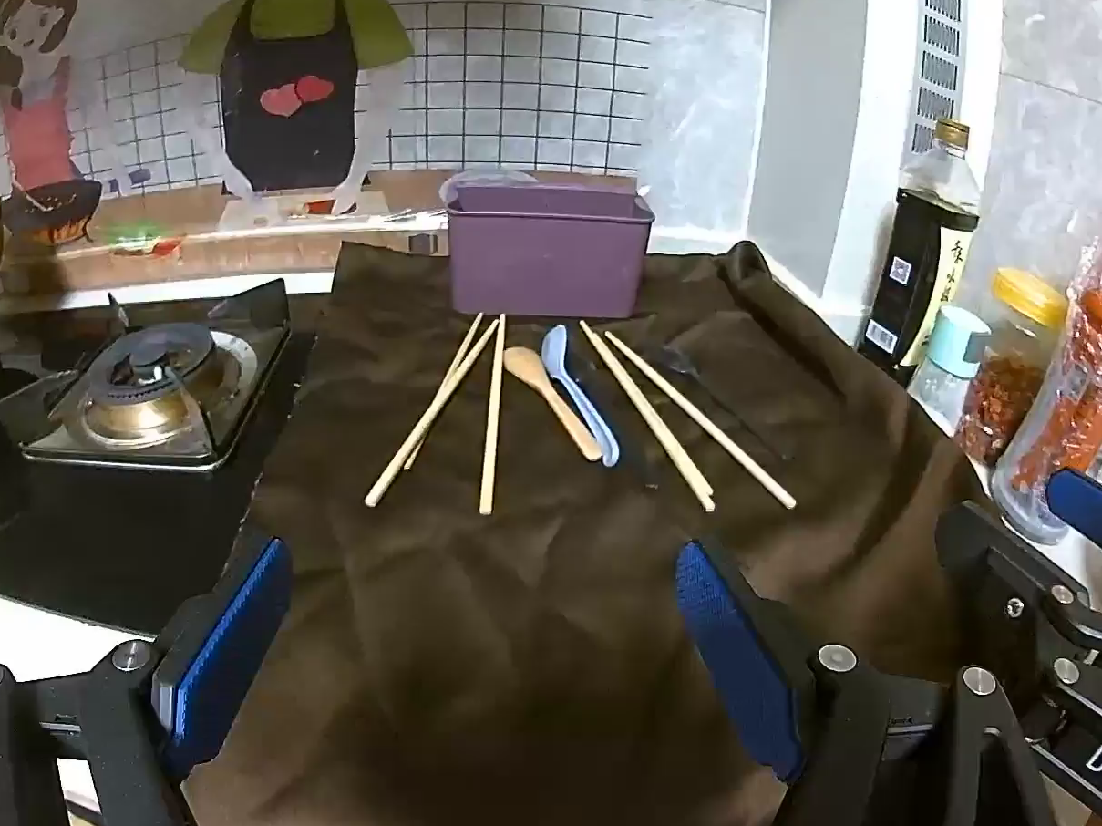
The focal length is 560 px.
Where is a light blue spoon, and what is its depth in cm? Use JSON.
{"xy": [553, 347], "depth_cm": 43.8}
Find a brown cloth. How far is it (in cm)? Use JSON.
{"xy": [482, 738], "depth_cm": 20.3}
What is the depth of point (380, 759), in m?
0.192
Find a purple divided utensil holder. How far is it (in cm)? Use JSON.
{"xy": [528, 248], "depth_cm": 49.2}
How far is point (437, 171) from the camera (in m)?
0.598
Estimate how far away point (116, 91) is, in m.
0.509
